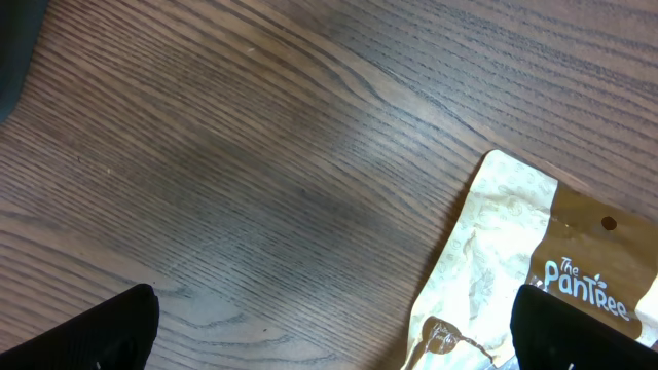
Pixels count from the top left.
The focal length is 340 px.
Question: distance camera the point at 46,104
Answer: About 0.177 metres

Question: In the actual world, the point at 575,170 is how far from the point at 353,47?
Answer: About 0.144 metres

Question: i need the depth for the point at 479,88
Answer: About 0.180 metres

